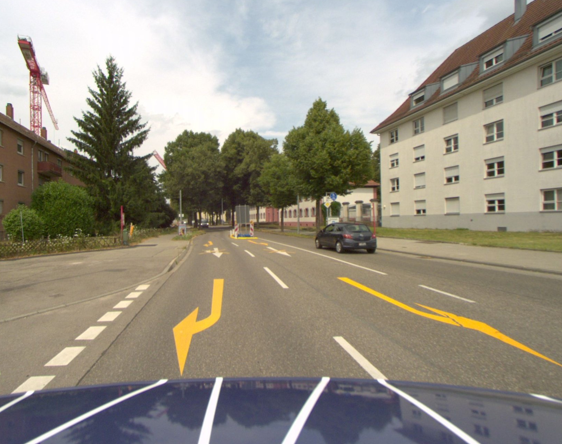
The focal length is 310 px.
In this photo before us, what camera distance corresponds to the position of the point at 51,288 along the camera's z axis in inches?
268

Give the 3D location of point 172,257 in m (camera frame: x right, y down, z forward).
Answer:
(-4.51, 1.46, 12.31)

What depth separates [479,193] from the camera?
93.8 feet

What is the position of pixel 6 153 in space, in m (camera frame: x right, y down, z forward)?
(-21.59, -5.45, 20.99)

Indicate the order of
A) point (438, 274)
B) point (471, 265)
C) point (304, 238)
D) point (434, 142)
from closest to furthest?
point (438, 274) → point (471, 265) → point (304, 238) → point (434, 142)

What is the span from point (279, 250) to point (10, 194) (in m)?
22.2

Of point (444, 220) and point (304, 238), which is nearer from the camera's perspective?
point (304, 238)

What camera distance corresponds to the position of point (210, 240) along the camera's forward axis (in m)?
25.1

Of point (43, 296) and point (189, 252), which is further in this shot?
point (189, 252)

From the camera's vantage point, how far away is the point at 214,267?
35.5ft

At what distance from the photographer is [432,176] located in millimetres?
33096

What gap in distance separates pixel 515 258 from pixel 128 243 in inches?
743

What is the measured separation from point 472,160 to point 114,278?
96.7ft

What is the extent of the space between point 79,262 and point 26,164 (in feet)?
68.4

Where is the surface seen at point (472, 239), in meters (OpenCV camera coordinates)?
(10.85, 1.04, 21.10)

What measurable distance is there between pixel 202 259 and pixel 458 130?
87.6 feet

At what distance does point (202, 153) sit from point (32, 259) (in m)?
35.6

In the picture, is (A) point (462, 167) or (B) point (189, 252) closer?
(B) point (189, 252)

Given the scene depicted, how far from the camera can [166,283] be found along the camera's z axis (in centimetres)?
799

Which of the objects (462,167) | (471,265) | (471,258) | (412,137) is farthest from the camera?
(412,137)

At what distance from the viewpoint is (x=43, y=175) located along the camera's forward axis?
2738 cm

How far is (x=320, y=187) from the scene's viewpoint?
2571 centimetres

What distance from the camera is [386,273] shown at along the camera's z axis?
10.3 metres
